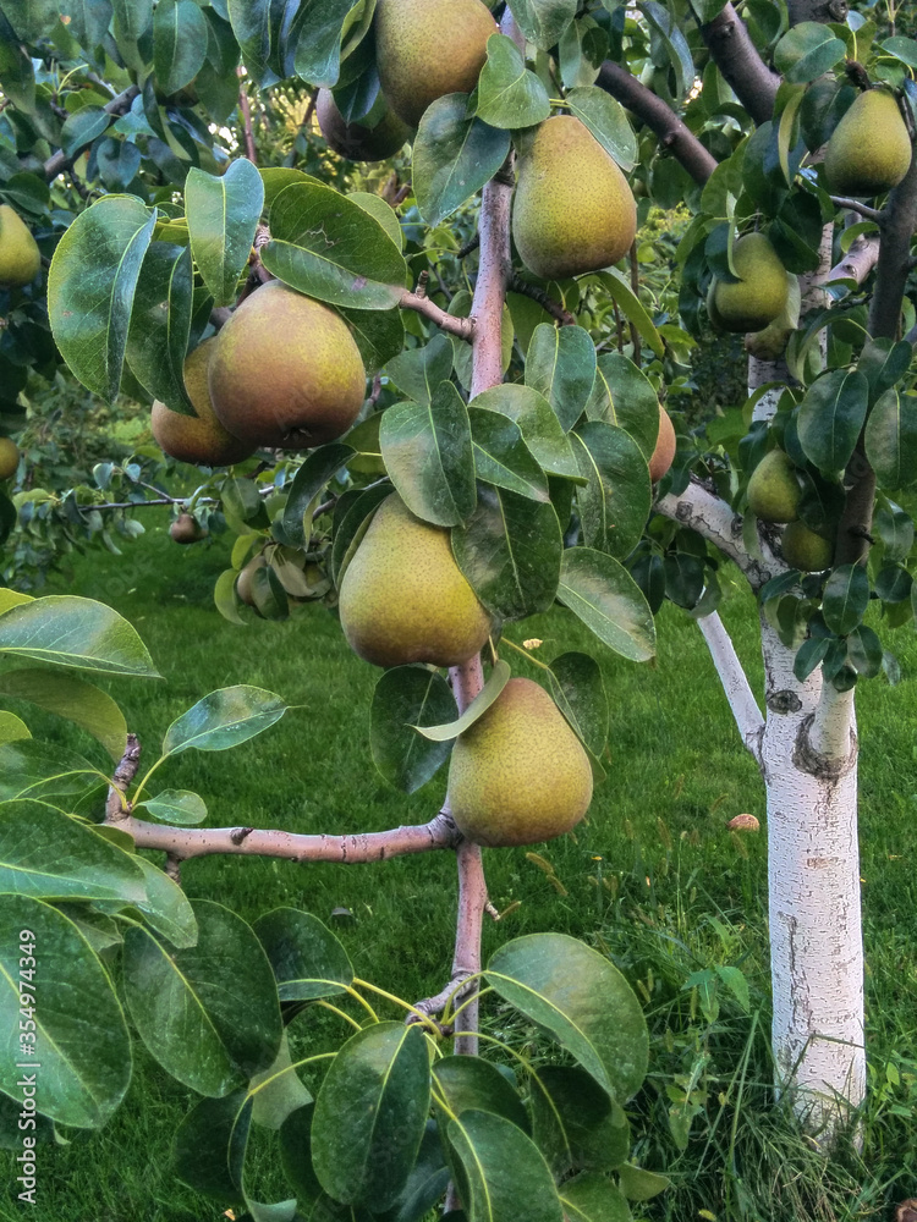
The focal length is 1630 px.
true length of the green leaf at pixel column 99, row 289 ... 4.0 inches
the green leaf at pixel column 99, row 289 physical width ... 1.8 inches
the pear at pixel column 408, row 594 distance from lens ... 33.4 inches
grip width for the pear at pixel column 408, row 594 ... 2.7 inches
